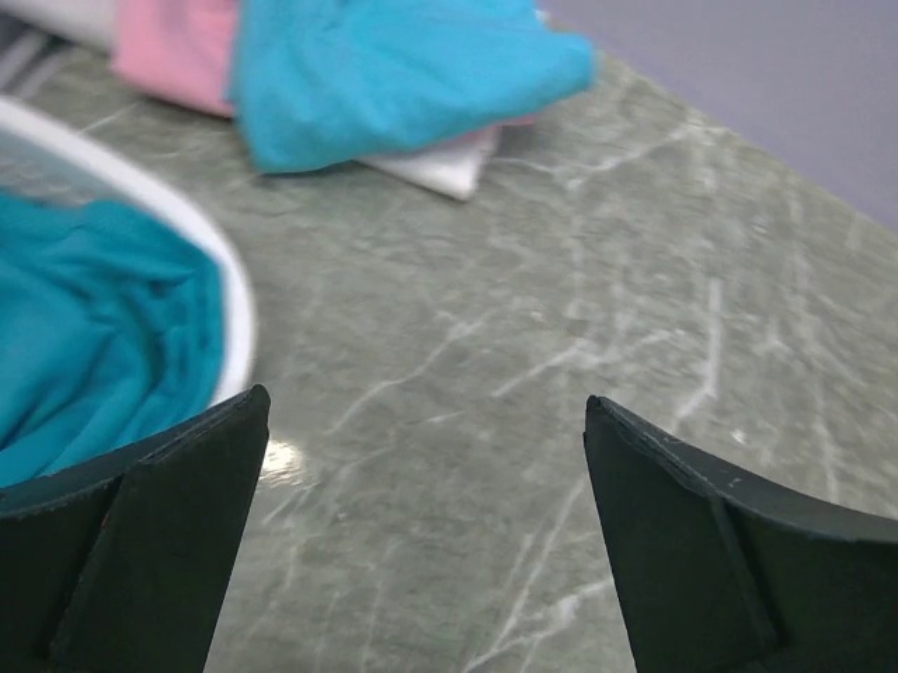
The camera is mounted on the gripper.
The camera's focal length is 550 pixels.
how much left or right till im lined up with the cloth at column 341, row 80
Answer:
left 5.6 cm
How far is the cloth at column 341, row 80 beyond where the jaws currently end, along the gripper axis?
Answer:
22.3 cm
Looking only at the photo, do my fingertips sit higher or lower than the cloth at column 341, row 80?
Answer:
lower
